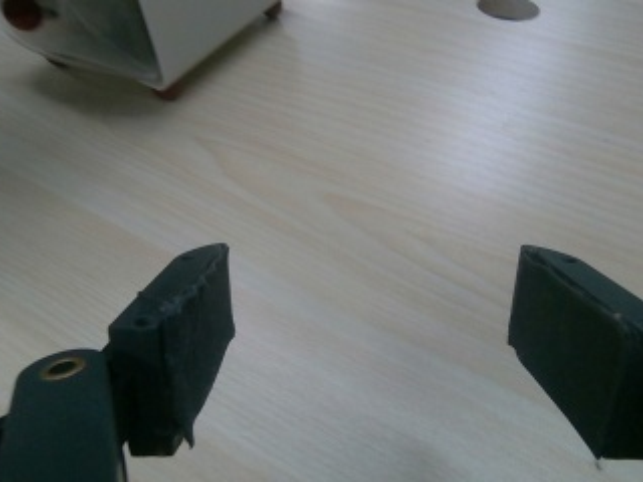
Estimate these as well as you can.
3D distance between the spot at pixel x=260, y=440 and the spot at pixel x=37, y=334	9.9 cm
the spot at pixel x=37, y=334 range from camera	17.2 cm
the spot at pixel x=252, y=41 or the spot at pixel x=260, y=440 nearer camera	the spot at pixel x=260, y=440
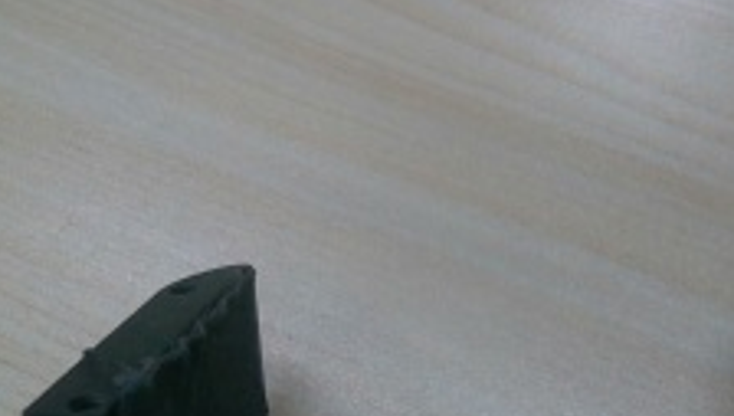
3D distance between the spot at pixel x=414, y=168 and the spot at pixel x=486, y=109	1.9 cm
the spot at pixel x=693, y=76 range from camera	13.0 cm
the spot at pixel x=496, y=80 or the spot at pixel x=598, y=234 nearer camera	the spot at pixel x=598, y=234
